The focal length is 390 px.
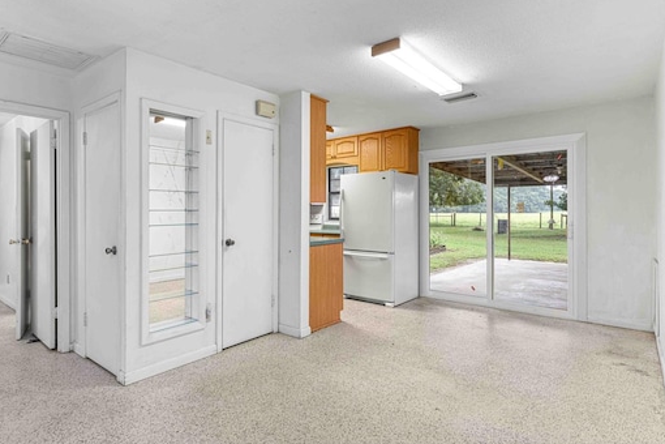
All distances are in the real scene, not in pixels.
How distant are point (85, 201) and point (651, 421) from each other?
412cm

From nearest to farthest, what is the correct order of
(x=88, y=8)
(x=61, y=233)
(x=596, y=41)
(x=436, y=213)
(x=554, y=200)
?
(x=88, y=8) < (x=596, y=41) < (x=61, y=233) < (x=554, y=200) < (x=436, y=213)

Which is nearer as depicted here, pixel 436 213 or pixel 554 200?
pixel 554 200

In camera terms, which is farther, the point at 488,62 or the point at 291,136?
the point at 291,136

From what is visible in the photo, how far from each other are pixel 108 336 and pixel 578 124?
5006 millimetres

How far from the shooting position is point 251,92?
3.57 metres

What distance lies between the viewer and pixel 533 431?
224 cm

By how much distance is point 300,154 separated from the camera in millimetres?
3722

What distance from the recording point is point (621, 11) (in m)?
2.27

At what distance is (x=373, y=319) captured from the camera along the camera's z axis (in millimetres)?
4424

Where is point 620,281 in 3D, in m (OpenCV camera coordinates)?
(2.97, 0.61, 4.27)

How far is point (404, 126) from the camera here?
523 centimetres

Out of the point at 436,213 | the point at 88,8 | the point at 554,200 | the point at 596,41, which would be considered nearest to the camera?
the point at 88,8

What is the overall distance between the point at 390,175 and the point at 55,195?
3570 mm

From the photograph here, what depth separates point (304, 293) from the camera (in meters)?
3.81

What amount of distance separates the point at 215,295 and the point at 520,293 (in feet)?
12.1

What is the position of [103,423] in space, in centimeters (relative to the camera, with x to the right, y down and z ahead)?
(-130, 114, 219)

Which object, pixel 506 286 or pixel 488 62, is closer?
pixel 488 62

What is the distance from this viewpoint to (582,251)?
445 cm

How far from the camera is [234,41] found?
2570 millimetres

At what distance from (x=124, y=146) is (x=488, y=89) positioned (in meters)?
3.17

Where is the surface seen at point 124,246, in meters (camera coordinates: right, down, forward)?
(-1.47, 0.17, 2.69)

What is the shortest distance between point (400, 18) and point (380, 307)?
3.49 m
